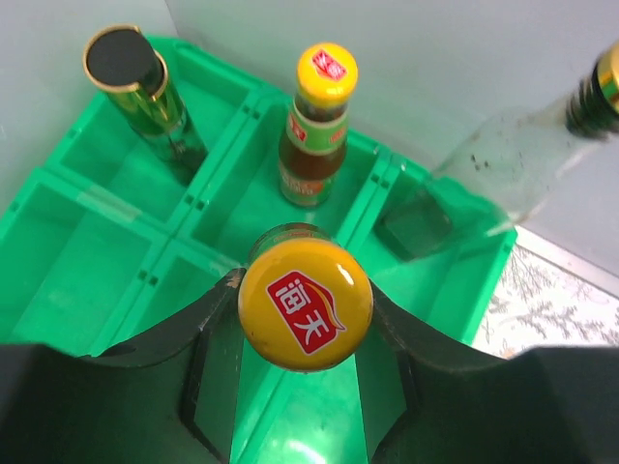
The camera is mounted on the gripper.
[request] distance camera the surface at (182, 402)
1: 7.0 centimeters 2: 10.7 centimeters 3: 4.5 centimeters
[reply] 1: 7.0 centimeters
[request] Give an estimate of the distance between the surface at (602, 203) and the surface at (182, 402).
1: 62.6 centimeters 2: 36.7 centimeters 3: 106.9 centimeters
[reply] 2: 36.7 centimeters
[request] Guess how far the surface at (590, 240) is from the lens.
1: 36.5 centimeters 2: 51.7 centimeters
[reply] 1: 36.5 centimeters
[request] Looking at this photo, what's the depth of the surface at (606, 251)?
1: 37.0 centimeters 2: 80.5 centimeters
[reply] 1: 37.0 centimeters
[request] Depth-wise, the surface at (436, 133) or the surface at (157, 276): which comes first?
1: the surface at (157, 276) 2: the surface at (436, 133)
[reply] 1: the surface at (157, 276)
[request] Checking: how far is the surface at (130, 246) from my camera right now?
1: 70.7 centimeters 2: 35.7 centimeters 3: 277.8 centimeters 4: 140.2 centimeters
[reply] 2: 35.7 centimeters
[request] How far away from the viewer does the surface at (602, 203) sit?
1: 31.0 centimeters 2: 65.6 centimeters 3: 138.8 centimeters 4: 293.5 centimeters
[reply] 1: 31.0 centimeters
